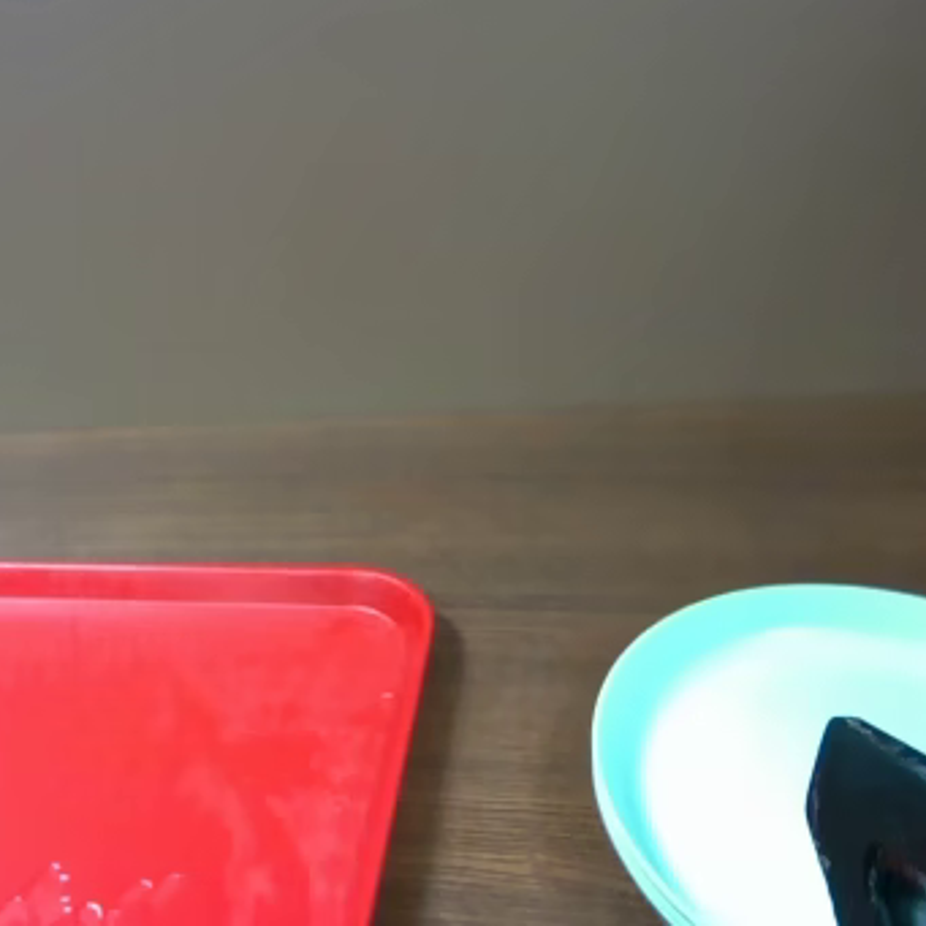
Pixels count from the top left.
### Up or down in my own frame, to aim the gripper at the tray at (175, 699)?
Down.

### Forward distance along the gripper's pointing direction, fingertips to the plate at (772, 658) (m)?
0.202 meters.

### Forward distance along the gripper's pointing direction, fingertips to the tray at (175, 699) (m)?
0.226 meters.

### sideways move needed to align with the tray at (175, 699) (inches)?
Left by 3.7 inches.

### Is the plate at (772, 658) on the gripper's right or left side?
Right.

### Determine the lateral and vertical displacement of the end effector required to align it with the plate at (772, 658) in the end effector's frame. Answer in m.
Right by 0.147 meters, then down by 0.149 meters.

